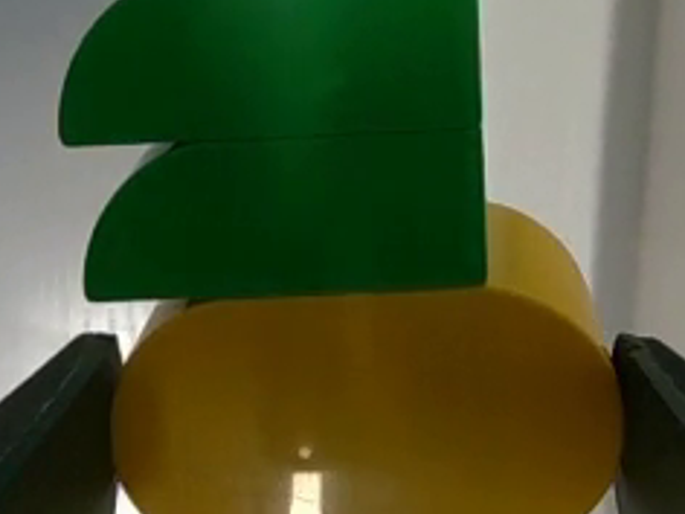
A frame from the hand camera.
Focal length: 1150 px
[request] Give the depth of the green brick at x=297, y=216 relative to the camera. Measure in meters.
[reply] 0.128 meters or so.
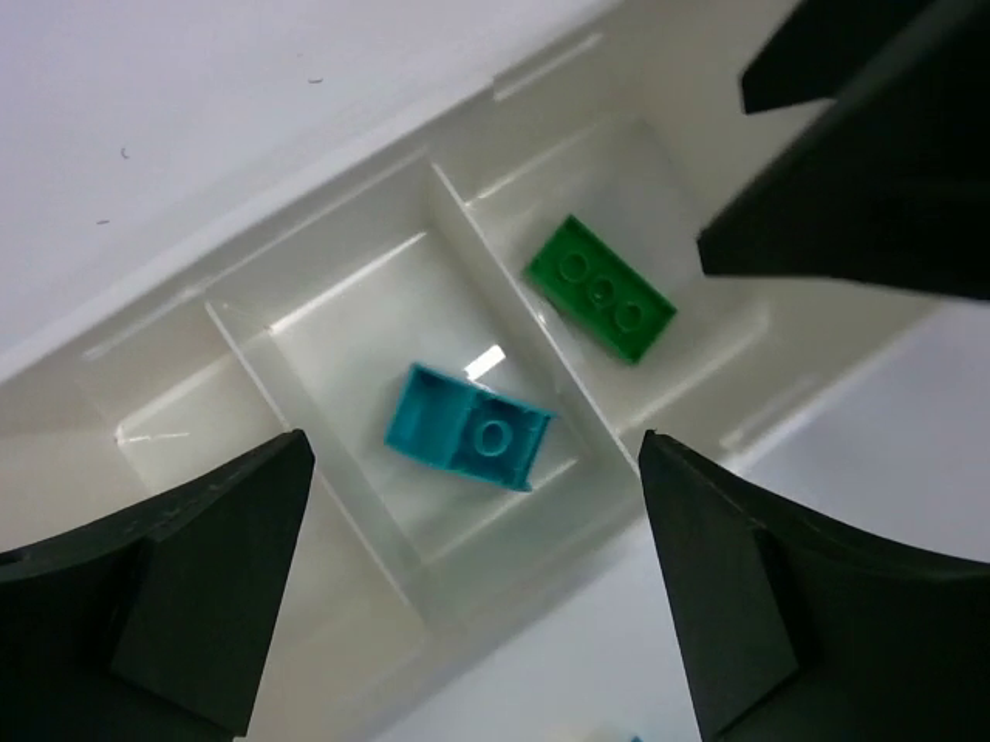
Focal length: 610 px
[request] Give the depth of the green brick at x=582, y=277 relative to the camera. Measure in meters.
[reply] 0.255 meters or so.
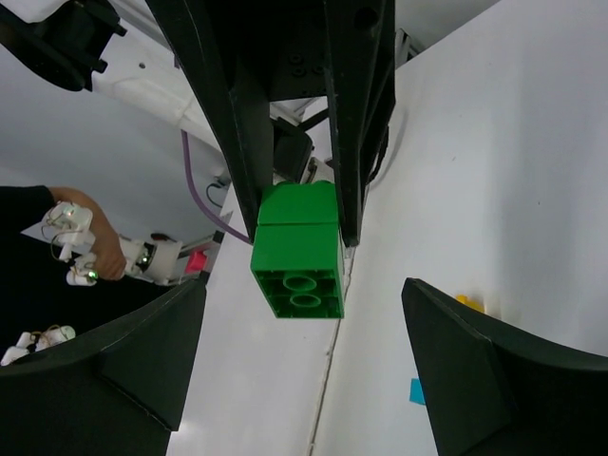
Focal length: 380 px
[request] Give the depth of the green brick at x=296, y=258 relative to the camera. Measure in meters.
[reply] 0.134 meters or so.
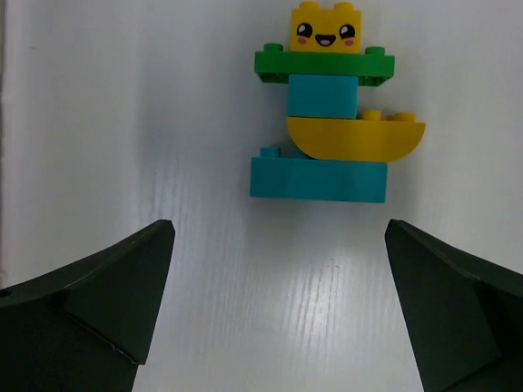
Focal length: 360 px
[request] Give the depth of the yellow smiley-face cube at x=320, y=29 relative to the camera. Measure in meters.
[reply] 0.159 meters or so.
